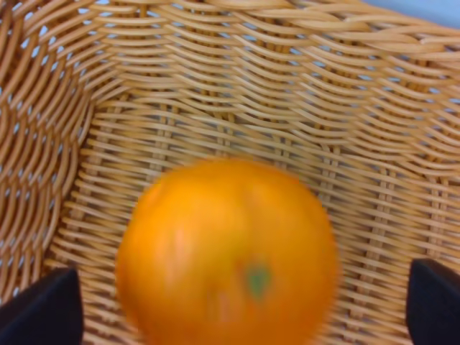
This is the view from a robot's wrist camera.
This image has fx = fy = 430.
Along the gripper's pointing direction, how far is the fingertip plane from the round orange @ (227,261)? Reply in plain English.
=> Projected onto the approach axis, the distance from the fingertips to the round orange @ (227,261) comes to 2.6 cm.
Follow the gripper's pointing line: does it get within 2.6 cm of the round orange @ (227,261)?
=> yes
